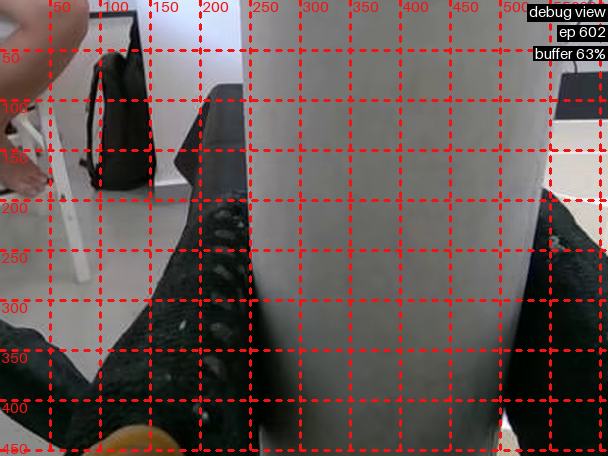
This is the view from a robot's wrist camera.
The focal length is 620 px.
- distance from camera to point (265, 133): 6.2 cm
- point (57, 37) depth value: 105.7 cm
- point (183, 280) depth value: 7.1 cm
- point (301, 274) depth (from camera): 6.4 cm
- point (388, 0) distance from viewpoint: 5.1 cm
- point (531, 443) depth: 7.2 cm
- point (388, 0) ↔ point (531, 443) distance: 5.2 cm
